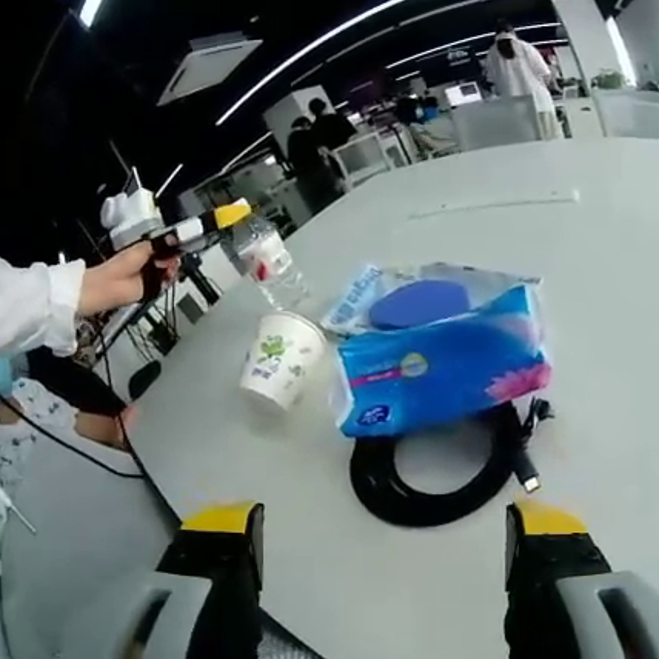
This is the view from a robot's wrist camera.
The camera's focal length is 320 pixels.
The white paper cup seen at 288,348 is approximately 2.2 inches in width.
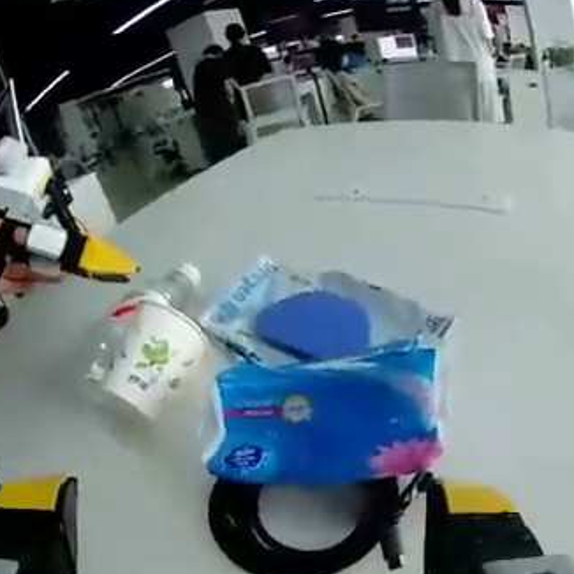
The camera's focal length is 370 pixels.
The paper cup seen at 161,354 is approximately 2.3 inches in width.
